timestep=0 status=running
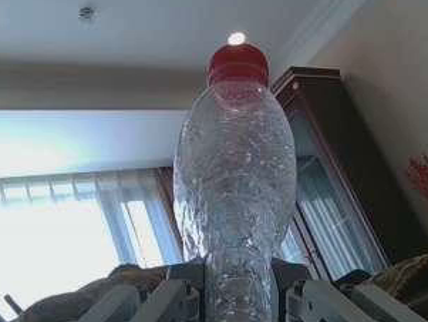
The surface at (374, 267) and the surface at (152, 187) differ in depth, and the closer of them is the surface at (374, 267).
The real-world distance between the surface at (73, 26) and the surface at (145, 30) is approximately 0.4 metres.
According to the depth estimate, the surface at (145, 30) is 3.2 metres from the camera.
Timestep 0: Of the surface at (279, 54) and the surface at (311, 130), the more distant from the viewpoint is the surface at (279, 54).
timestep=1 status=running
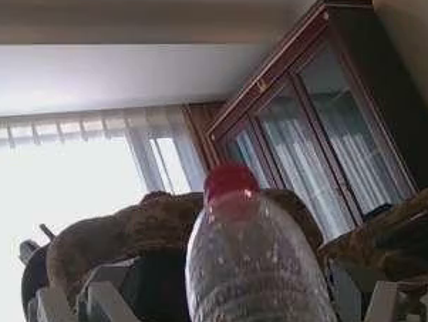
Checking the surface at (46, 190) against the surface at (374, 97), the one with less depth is the surface at (374, 97).
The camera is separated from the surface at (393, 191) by 2.9 metres.
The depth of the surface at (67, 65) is 3.4 metres.
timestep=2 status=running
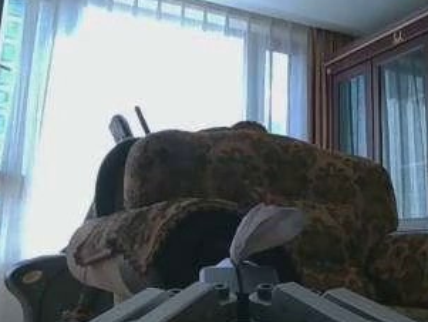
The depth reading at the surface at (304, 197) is 1.8 metres.
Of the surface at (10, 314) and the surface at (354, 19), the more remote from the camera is the surface at (354, 19).
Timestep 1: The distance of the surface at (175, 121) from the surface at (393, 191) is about 2.0 metres.
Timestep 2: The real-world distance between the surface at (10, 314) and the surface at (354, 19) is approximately 3.0 metres.
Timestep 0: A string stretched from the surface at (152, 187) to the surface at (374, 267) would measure 2.1 metres.
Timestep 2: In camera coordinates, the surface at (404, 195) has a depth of 3.3 metres.
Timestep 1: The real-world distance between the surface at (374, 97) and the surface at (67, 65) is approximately 1.8 metres.
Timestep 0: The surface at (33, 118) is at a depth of 3.2 metres.
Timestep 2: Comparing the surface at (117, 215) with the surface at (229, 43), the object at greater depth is the surface at (229, 43).
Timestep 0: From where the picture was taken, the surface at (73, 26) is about 3.0 metres away.
